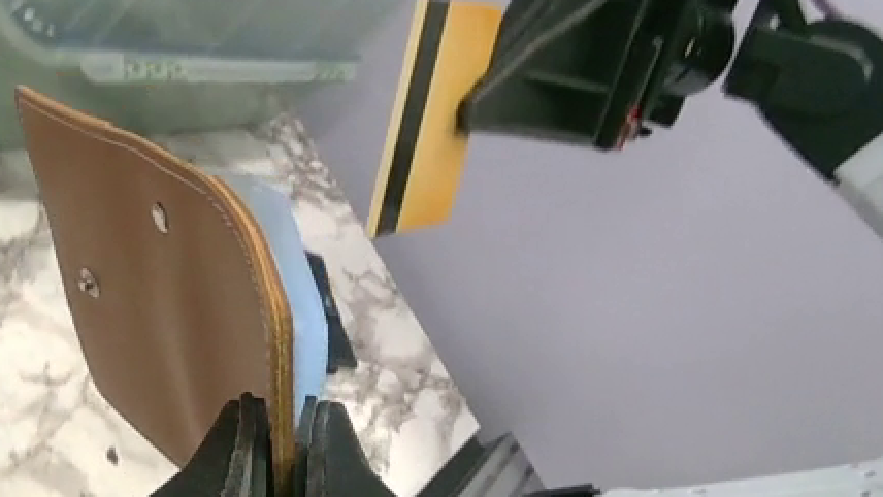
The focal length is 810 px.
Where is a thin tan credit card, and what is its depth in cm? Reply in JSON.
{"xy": [454, 34], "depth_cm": 28.2}
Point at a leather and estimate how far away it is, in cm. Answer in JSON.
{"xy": [184, 316], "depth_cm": 17.6}
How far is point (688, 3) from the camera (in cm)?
33.3
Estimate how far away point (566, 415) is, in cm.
82.4
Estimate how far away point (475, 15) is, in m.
0.285
